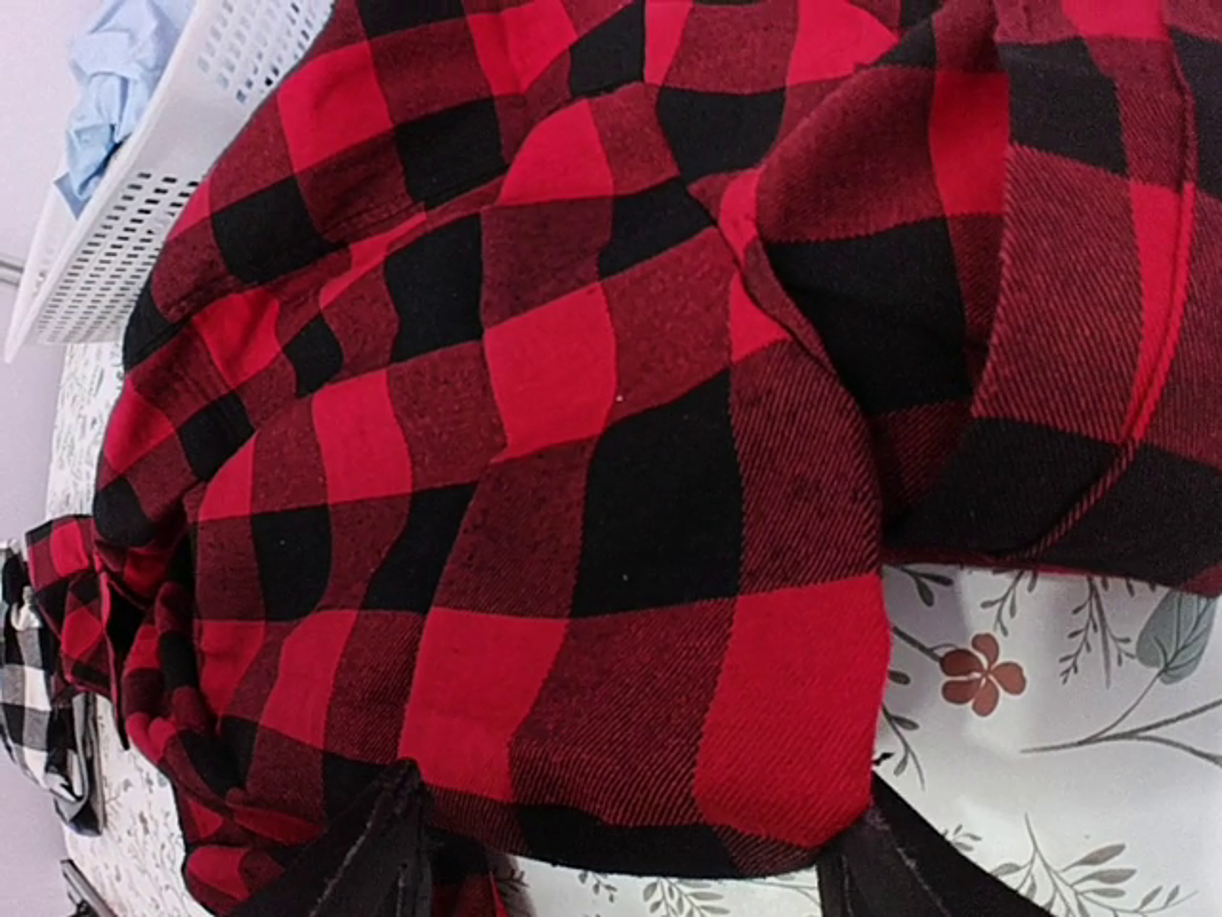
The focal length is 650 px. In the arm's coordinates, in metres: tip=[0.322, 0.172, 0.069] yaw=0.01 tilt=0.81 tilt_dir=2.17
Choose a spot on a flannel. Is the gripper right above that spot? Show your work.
Flannel: at (575, 333)
Where the gripper would land: (623, 788)
Offset right in the picture ≈ -0.029 m
Offset up in the picture ≈ 0.093 m
Picture right, in the arm's axes = (cos(yaw), sin(yaw)) = (cos(0.01), sin(0.01)) = (1.000, 0.010)
Picture up, in the arm's axes = (-sin(yaw), cos(yaw)) = (-0.010, 1.000)
Move = offset right × picture right + offset up × picture up = -0.029 × (1.000, 0.010) + 0.093 × (-0.010, 1.000) = (-0.030, 0.093) m
Target = tip + move = (0.322, 0.172) + (-0.030, 0.093) = (0.292, 0.265) m
Length of the move = √((-0.030)² + 0.093²) = 0.098 m
Lined up (within 0.02 m)? 0.098 ≥ 0.02, so no
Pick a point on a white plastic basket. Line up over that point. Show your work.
White plastic basket: at (90, 262)
Where the gripper would land: (623, 788)
Offset right in the picture ≈ -0.315 m
Offset up in the picture ≈ 0.197 m
Picture right, in the arm's axes = (cos(yaw), sin(yaw)) = (cos(0.01), sin(0.01)) = (1.000, 0.010)
Picture up, in the arm's axes = (-sin(yaw), cos(yaw)) = (-0.010, 1.000)
Move = offset right × picture right + offset up × picture up = -0.315 × (1.000, 0.010) + 0.197 × (-0.010, 1.000) = (-0.317, 0.194) m
Target = tip + move = (0.322, 0.172) + (-0.317, 0.194) = (0.005, 0.366) m
Length of the move = √((-0.317)² + 0.194²) = 0.372 m
Lined up to begin with (within 0.02 m)? 0.372 ≥ 0.02, so no
